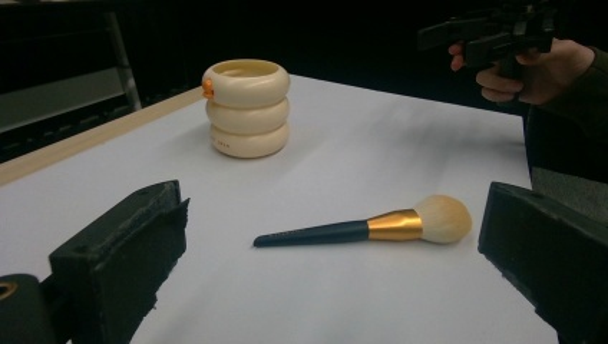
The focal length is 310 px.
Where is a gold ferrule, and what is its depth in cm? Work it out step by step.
Location: (396, 225)
Edge pixels: (367, 225), (420, 225)
Size in pixels = 420 - 367 = 53 px
Real size: about 4.6 cm
Distance from the camera = focal length * real size / size in pixels = 310 * 4.6 / 53 = 26.9 cm
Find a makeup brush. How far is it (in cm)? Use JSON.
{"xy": [436, 222], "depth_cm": 26.4}
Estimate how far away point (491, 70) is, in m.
0.375
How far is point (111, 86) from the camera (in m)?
1.719
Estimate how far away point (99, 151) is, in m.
0.390
